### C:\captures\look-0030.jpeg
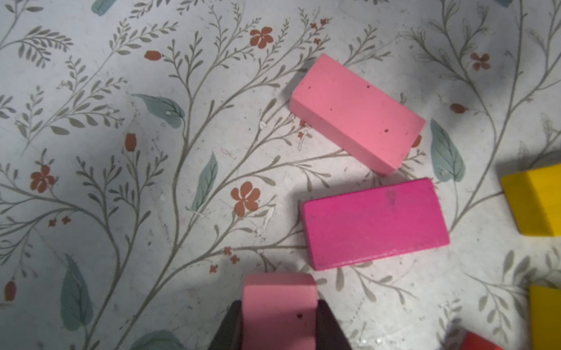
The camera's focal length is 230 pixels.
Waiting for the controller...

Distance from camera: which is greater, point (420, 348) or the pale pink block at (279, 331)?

point (420, 348)

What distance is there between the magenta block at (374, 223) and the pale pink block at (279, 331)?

0.056 m

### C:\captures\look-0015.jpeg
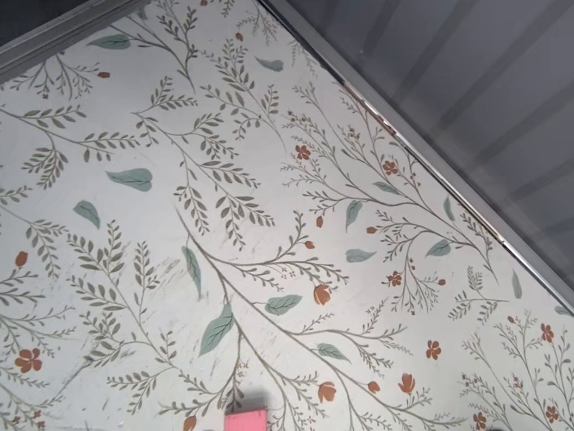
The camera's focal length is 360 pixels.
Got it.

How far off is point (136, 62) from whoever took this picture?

0.346 m

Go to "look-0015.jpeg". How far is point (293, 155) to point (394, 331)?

0.178 m

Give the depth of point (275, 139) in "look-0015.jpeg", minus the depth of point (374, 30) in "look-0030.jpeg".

0.213 m

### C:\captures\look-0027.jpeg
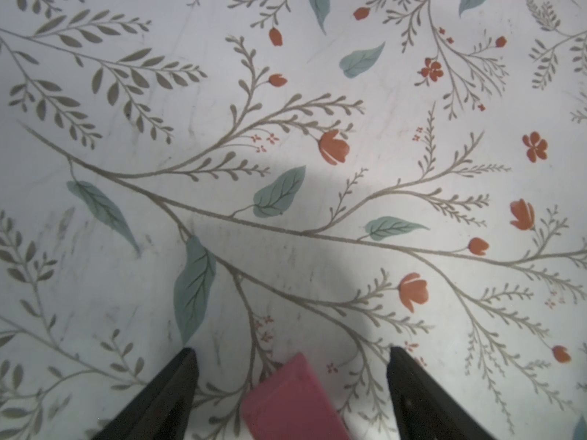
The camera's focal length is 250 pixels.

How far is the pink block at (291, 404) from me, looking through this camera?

0.087 m

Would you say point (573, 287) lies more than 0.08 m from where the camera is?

yep

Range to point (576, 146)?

0.143 m

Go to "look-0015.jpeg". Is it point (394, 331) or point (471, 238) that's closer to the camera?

point (394, 331)

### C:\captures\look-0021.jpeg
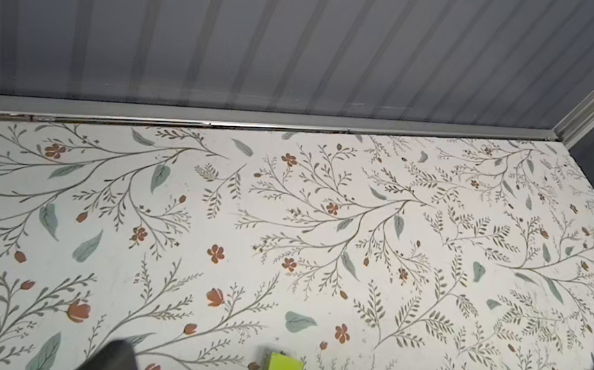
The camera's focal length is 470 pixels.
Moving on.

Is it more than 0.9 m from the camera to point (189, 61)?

nope

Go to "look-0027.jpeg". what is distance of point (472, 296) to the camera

0.119 m

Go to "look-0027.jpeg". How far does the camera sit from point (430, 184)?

0.126 m

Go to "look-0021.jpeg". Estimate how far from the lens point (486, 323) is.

0.556 m

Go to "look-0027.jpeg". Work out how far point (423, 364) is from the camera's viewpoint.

0.110 m

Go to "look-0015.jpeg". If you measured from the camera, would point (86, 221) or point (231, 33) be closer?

point (86, 221)

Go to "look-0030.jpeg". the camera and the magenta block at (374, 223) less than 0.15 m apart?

yep

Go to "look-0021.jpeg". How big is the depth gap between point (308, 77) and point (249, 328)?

0.147 m

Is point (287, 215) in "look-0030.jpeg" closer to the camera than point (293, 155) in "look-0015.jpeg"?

yep

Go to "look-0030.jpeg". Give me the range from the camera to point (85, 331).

0.099 m

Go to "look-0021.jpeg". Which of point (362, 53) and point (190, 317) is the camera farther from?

point (362, 53)

